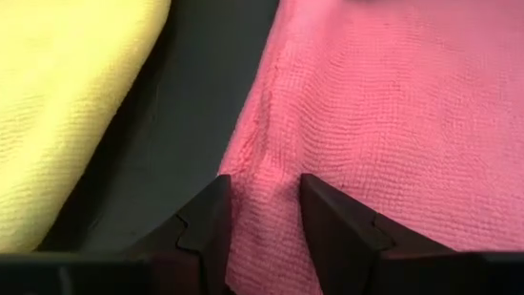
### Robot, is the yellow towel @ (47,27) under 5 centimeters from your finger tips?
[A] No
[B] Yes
A

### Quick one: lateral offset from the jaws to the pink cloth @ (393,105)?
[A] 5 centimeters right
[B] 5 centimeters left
A

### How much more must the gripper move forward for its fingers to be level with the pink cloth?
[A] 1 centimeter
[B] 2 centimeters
B

